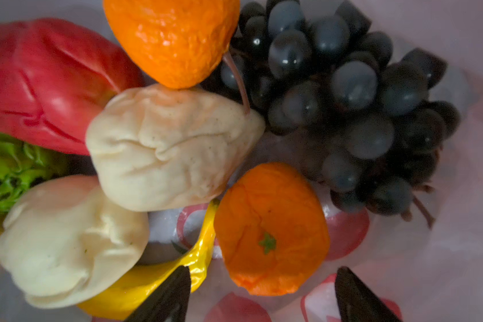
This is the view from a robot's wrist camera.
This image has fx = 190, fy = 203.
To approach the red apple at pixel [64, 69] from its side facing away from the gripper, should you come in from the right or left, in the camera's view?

Left

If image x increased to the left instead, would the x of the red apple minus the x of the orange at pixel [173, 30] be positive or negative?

Positive

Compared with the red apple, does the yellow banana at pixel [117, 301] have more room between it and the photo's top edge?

Yes

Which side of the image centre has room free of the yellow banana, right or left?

Right

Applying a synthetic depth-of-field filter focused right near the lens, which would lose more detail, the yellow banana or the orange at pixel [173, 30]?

The yellow banana

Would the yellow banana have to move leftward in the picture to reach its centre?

No

